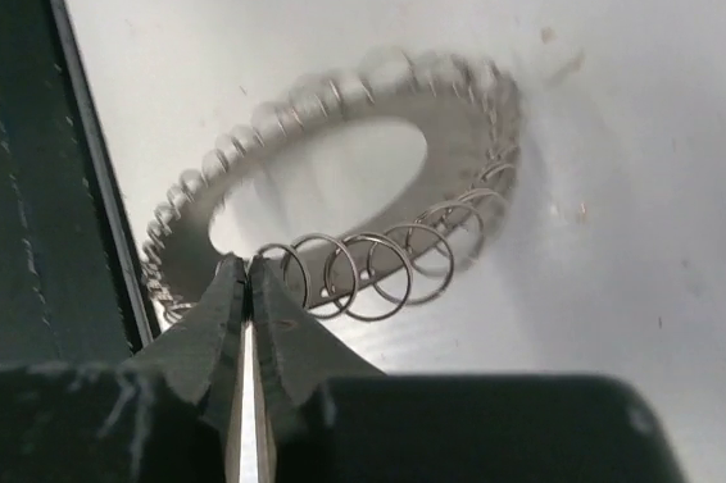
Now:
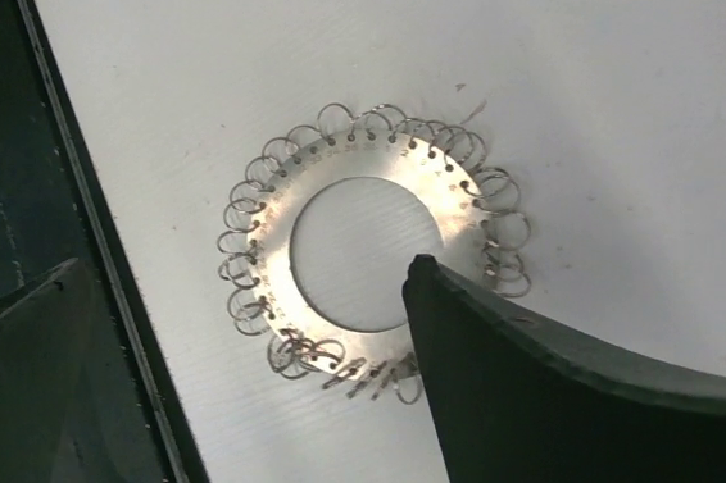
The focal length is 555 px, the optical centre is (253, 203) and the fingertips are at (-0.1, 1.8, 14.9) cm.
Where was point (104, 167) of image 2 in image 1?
[116, 137]
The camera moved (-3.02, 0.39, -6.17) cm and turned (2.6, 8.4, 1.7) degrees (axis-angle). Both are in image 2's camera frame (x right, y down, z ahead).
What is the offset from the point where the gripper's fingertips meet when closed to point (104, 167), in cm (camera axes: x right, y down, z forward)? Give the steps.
In image 1: (116, 137)
Lens distortion: small
With the camera's turn undone = (116, 137) rotated by (-2.6, -8.4, -1.7) degrees = (25, 165)
Parallax in x = 25 - 104 = -79 px
Pixels from centre = 25 - 253 = -228 px
Depth = (focal length * move right - pixels from centre * move ahead) / parallax = (555 * (-3.02) - (-228) * (-6.17)) / (-79) = (-1676.1 - 1406.76) / (-79) = -3082.86 / (-79) = 39.0 cm
Right of the camera = (x - centre x) * depth / focal length = (104 - 253) * 39.0 / 555 = -10.5 cm
Down from the camera = (y - centre y) * depth / focal length = (167 - 203) * 39.0 / 555 = -2.5 cm
Offset = (right, down, depth) - fingertips = (-10.5, -2.5, 39.0) - (-0.1, 1.8, 14.9) = (-10.4, -4.3, 24.1) cm
Would closing now pinch that exact spot? no
